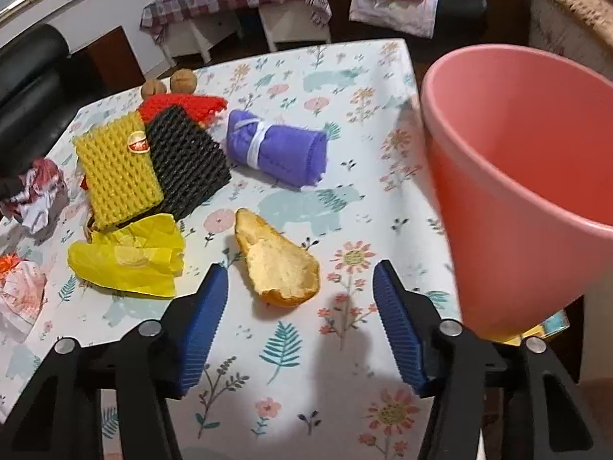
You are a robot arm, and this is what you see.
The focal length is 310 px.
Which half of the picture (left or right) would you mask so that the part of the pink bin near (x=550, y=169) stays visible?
left
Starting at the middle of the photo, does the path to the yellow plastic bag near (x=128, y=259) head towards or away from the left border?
towards
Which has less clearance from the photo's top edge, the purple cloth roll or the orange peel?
the purple cloth roll
